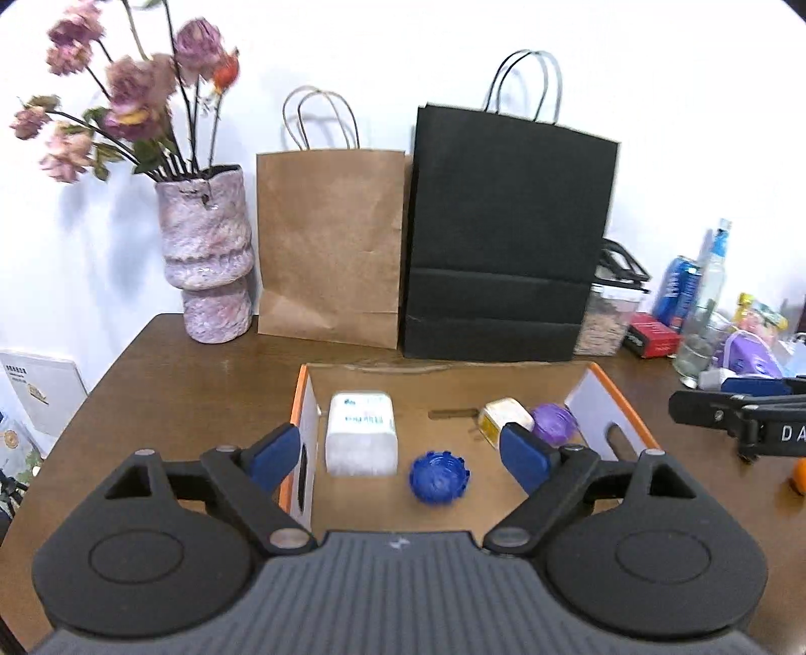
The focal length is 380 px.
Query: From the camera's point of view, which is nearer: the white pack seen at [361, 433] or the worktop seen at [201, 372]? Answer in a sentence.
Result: Of the white pack seen at [361, 433] and the worktop seen at [201, 372], the lower depth value goes to the white pack.
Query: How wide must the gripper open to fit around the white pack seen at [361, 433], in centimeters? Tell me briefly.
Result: The width of the white pack seen at [361, 433] is 6.4cm.
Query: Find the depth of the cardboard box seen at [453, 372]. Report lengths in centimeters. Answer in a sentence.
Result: From where the picture was taken, the cardboard box seen at [453, 372] is about 39.1cm away.
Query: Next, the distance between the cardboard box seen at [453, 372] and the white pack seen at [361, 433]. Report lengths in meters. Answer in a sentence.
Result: From the cardboard box seen at [453, 372] to the white pack seen at [361, 433] it is 0.120m.
